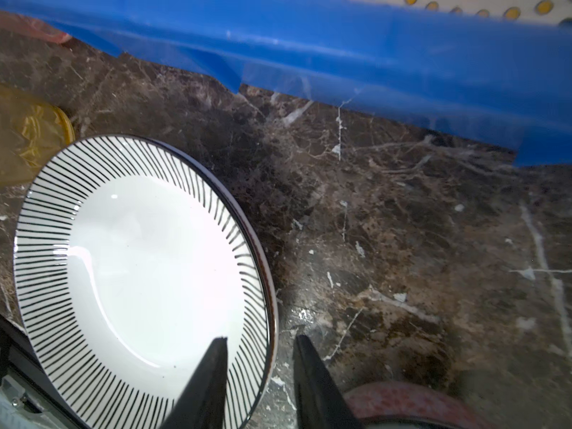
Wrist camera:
[request] Starting at the middle of the photo, does the path to the black-striped plate located at x=140, y=265 head towards or away from the left border?
[reply] towards
[request] If someone blew on the black-striped plate located at x=140, y=265 from the side facing away from the middle of the photo, which way would it drift in the image, right or left?
[reply] right
